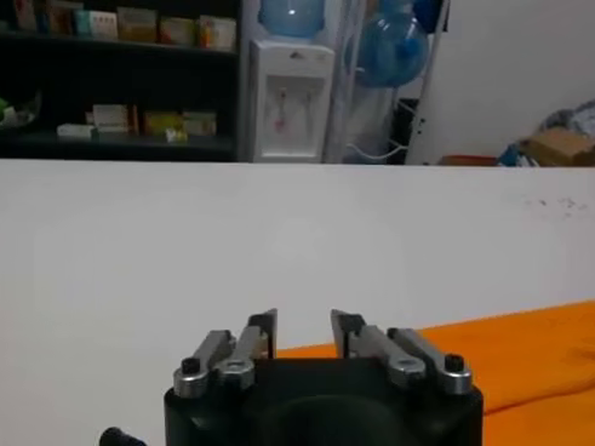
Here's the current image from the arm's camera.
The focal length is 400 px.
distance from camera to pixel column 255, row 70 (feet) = 5.1
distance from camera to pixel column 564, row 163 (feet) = 6.7
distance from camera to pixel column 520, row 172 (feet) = 2.5
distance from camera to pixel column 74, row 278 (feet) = 1.2
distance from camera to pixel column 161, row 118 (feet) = 5.8
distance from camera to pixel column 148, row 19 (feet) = 5.2
